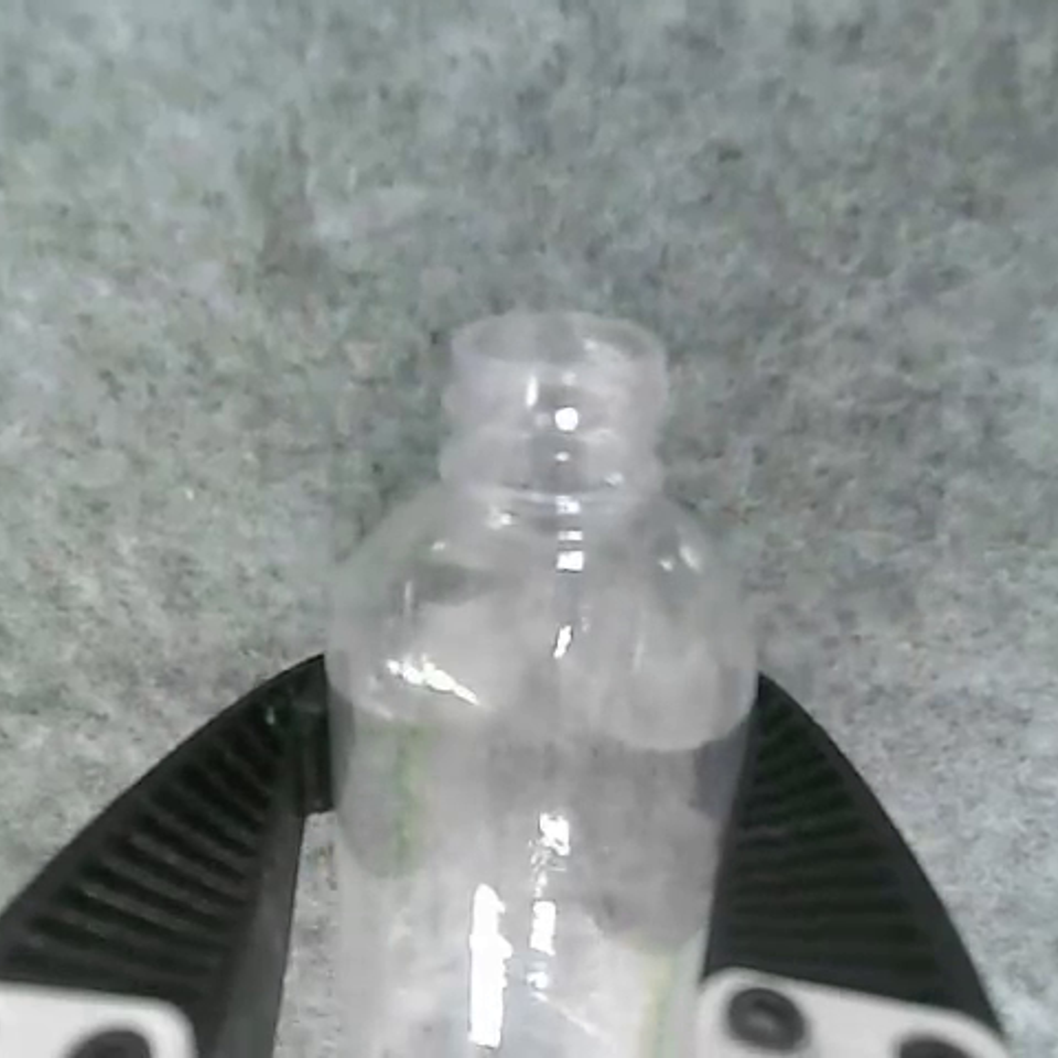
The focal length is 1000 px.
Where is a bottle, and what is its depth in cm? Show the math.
Pixel: (541, 644)
Edges: (331, 685), (754, 685)
Span in the image = 754 - 331 = 423 px
Physical span ≈ 5.0 cm
Distance = focal length × physical span / span in the image = 1000 × 5.0 / 423 = 11.8 cm
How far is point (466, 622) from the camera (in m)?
0.115
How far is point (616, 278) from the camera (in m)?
0.106
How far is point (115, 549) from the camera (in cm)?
12.4
